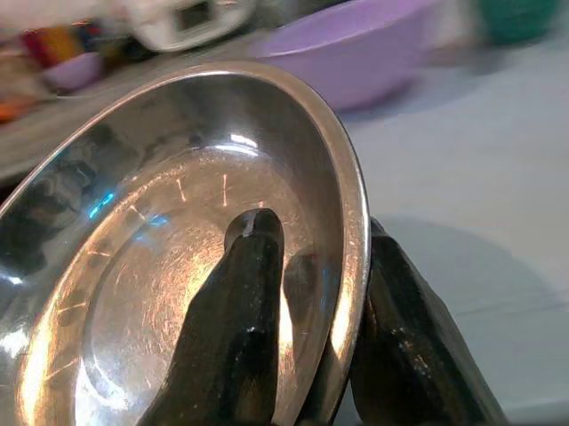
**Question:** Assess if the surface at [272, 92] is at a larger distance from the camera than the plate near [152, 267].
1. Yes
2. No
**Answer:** 2.

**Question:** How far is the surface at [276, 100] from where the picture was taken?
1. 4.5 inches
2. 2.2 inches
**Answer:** 1.

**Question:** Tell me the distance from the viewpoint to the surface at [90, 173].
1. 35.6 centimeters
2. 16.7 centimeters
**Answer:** 2.

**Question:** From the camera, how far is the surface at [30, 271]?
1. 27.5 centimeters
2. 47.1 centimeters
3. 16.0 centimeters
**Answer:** 3.

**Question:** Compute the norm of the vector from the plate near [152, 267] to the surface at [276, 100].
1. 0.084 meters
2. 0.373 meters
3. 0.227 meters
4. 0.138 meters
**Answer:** 1.

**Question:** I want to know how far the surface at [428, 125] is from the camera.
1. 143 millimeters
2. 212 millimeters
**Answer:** 2.

